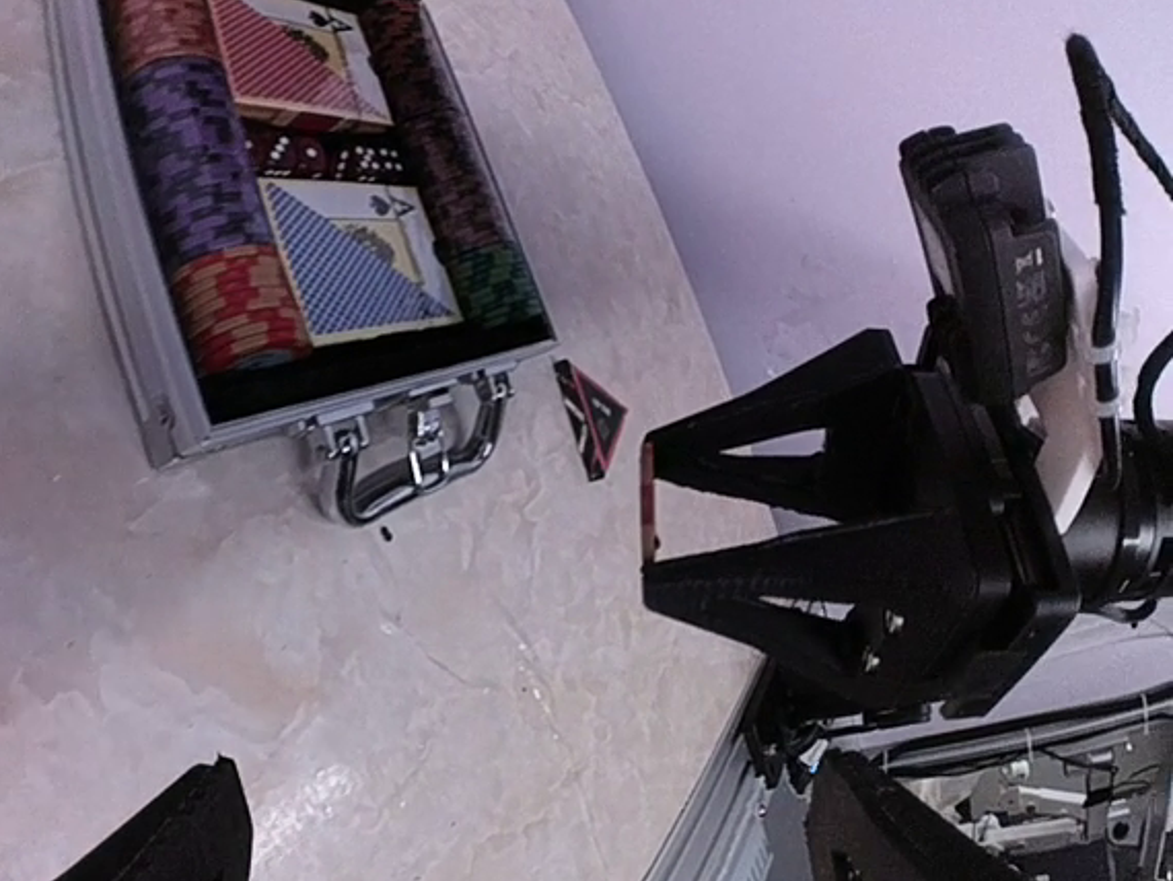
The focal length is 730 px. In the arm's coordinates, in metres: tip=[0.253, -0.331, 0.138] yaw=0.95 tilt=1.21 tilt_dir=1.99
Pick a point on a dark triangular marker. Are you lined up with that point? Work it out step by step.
Dark triangular marker: pixel (593, 412)
Spot straight below the gripper: (141, 778)
Offset right in the image ~ 0.221 m
Offset up in the image ~ 0.206 m
Image right, in the arm's axes = (cos(yaw), sin(yaw)) = (cos(0.95), sin(0.95)) = (0.582, 0.813)
Image up, in the arm's axes = (-sin(yaw), cos(yaw)) = (-0.813, 0.582)
Move = offset right * image right + offset up * image up = 0.221 * (0.582, 0.813) + 0.206 * (-0.813, 0.582) = (-0.039, 0.300) m
Goal = tip + move = (0.253, -0.331) + (-0.039, 0.300) = (0.214, -0.031) m
Length of the move = sqrt((-0.039)**2 + 0.300**2) = 0.303 m
Lined up (within 0.02 m)? 0.303 >= 0.02, so no
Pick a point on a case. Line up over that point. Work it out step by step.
Case: pixel (412, 373)
Spot straight below the gripper: (141, 778)
Offset right in the image ~ 0.063 m
Offset up in the image ~ 0.144 m
Image right, in the arm's axes = (cos(yaw), sin(yaw)) = (cos(0.95), sin(0.95)) = (0.582, 0.813)
Image up, in the arm's axes = (-sin(yaw), cos(yaw)) = (-0.813, 0.582)
Move = offset right * image right + offset up * image up = 0.063 * (0.582, 0.813) + 0.144 * (-0.813, 0.582) = (-0.080, 0.135) m
Goal = tip + move = (0.253, -0.331) + (-0.080, 0.135) = (0.173, -0.196) m
Length of the move = sqrt((-0.080)**2 + 0.135**2) = 0.157 m
Lined up before the move (within 0.02 m)? 0.157 >= 0.02, so no
